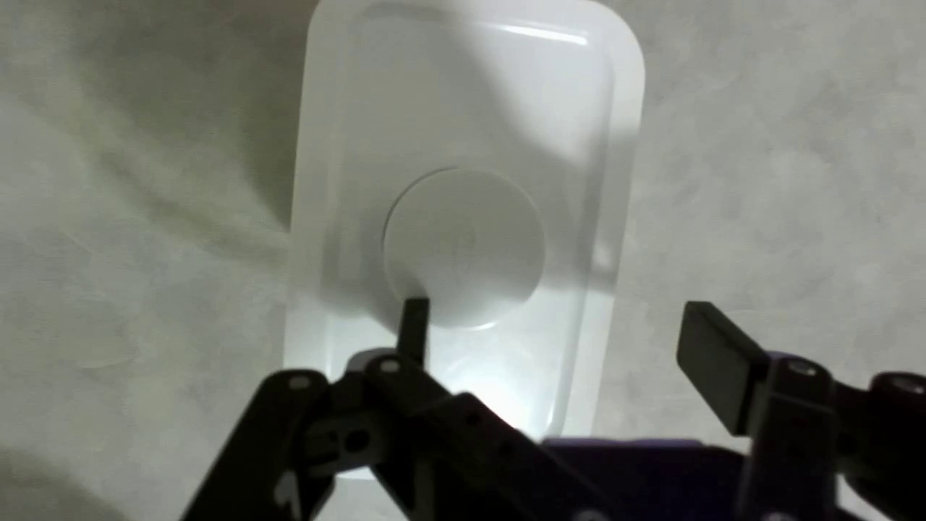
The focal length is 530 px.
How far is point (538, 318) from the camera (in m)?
0.19
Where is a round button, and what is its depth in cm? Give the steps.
Position in the image: (464, 230)
Edges: (383, 248), (544, 248)
Span in the image = 544 - 383 = 161 px
Real span ≈ 5.4 cm
Distance = focal length * real span / span in the image = 530 * 5.4 / 161 = 17.8 cm
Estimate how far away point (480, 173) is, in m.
0.17
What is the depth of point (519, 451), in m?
0.09
